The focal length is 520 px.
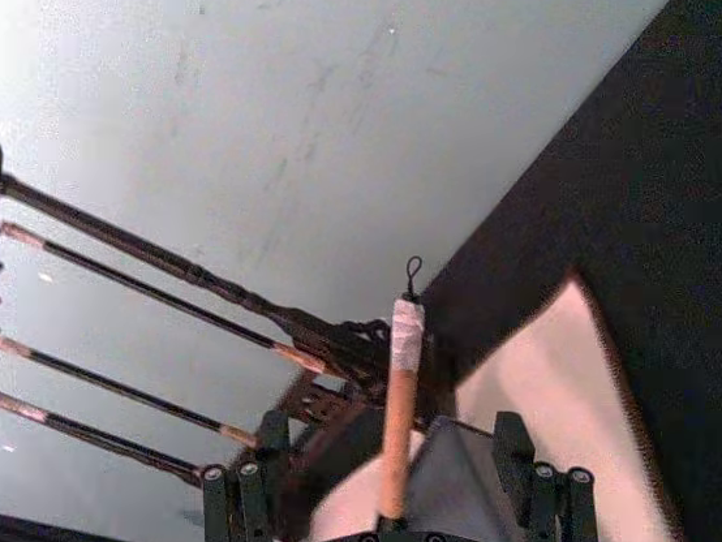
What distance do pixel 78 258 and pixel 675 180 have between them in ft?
1.146

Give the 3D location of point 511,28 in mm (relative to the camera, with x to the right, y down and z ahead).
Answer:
(110, -177, 368)

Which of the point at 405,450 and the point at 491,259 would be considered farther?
the point at 491,259

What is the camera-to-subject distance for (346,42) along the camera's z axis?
1.261ft

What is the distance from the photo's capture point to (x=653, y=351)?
0.236m

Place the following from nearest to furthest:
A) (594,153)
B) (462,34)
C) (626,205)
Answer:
(626,205) → (594,153) → (462,34)

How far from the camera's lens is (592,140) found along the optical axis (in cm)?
35.4

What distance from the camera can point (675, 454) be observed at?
20.5cm

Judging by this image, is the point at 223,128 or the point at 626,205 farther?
the point at 223,128

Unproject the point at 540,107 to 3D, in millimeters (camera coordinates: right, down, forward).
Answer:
(142, -130, 402)

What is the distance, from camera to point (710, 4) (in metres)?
0.295

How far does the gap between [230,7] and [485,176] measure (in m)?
0.244

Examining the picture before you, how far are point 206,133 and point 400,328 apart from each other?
294mm

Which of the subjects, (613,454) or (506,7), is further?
(506,7)

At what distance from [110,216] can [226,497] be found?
1.461 ft

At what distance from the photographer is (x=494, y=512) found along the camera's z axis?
24.1 centimetres

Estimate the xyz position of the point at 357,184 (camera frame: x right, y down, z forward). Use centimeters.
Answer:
(-0.3, -7.8, 46.2)

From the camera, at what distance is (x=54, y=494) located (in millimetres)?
914

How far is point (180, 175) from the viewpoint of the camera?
472 mm

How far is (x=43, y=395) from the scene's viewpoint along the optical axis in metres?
0.722

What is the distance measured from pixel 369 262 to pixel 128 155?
0.804 feet

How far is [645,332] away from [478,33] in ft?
0.810

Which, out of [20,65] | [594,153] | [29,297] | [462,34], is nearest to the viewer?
[594,153]
